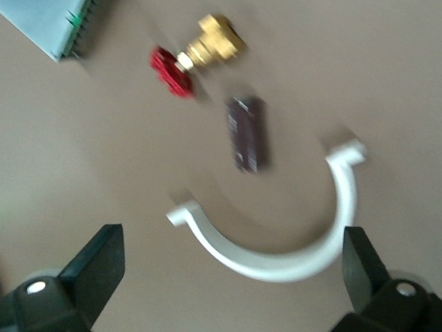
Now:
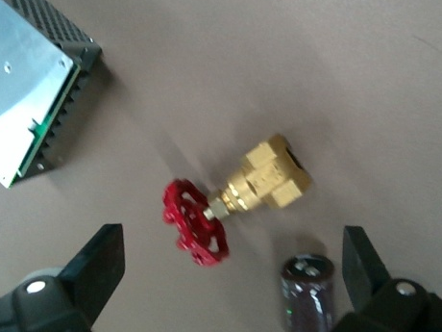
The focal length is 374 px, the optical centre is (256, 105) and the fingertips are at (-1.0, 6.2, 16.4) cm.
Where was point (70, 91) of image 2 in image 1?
out of view
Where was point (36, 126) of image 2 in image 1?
[73, 19]
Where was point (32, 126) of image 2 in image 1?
[70, 18]
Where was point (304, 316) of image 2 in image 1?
[239, 135]
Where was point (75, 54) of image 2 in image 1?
out of view
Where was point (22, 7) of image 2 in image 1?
out of view
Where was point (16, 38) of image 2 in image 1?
out of view
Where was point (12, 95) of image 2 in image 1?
out of view
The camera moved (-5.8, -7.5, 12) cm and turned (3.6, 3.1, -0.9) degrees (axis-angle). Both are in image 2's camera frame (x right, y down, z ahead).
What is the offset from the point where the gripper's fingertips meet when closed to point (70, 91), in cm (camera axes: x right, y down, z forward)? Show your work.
In image 1: out of view, so can't triangulate
Depth by eye ~ 22.0 cm
Right of the camera ~ -11.1 cm
Down from the camera ~ -0.8 cm
Offset = (right, down, depth) - fingertips = (-11.1, -0.8, 22.0) - (-1.0, 6.2, 16.4) = (-10.1, -7.0, 5.6) cm
Would closing now pinch that exact spot? no
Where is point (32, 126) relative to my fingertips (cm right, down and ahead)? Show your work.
In image 1: (70, 18)
Lens distortion: small
Without the rotation = (70, 18) rotated by (-3.6, -3.1, 0.9) degrees = (48, 37)
Shift in y = 37 - 126 = -89 px
Pixels from centre = 37 - 105 = -68 px
Depth = (focal length * move down - pixels from centre * move ahead) / shift = (374 * (-7.5) - (-68) * 12) / (-89) = (-2805 - (-816)) / (-89) = -1989 / (-89) = 22.3 cm
Right of the camera ~ -13.6 cm
Down from the camera ~ 1.3 cm
Offset = (right, down, depth) - fingertips = (-13.6, 1.3, 22.3) - (-1.0, 6.2, 16.4) = (-12.6, -4.9, 5.9) cm
Would closing now pinch that exact spot? no
